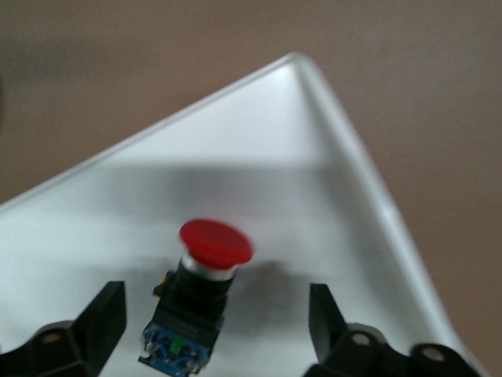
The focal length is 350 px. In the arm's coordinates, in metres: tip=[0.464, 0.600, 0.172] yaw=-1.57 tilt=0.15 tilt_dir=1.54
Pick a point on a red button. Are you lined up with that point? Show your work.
Red button: at (220, 247)
Where the gripper would land: (227, 281)
Gap right in the picture ~ -0.005 m
Gap up in the picture ~ 0.015 m
Picture right, in the arm's axes = (cos(yaw), sin(yaw)) = (cos(-1.57), sin(-1.57)) = (0.001, -1.000)
Picture up, in the arm's axes = (-sin(yaw), cos(yaw)) = (1.000, 0.001)
Move = gap right * picture right + gap up * picture up = -0.005 * (0.001, -1.000) + 0.015 * (1.000, 0.001) = (0.015, 0.005) m
New position = tip + move = (0.464, 0.600) + (0.015, 0.005) = (0.479, 0.605) m
Distance to move = sqrt(0.015**2 + 0.005**2) = 0.016 m
Lined up (within 0.02 m)? 0.016 < 0.02, so yes
